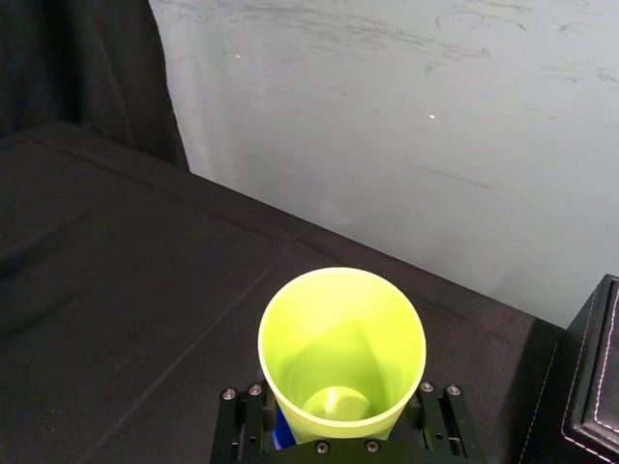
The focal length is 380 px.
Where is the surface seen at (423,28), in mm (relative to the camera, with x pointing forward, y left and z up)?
(508, -148, 282)

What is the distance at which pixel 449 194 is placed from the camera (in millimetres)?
628

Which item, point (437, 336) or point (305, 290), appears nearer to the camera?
point (305, 290)

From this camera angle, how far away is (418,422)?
15.3 cm

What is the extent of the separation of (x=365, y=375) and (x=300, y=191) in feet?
2.261

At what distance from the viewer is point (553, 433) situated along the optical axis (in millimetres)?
209

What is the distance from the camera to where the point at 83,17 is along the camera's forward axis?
0.673 m

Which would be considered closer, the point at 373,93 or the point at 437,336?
the point at 437,336

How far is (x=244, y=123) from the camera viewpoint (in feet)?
2.737

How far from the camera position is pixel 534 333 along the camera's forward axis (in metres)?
0.336

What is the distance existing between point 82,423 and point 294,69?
0.603 metres

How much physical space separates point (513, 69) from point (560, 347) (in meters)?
0.349

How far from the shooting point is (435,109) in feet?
1.838

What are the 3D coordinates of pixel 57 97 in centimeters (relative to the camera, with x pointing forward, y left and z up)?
(69.3, 47.0, 26.0)

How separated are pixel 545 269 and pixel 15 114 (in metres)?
0.932

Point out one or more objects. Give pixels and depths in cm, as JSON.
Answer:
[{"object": "black tissue box", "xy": [586, 388], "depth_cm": 20.4}]

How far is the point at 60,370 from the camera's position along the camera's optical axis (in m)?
0.327

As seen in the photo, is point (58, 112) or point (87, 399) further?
point (58, 112)
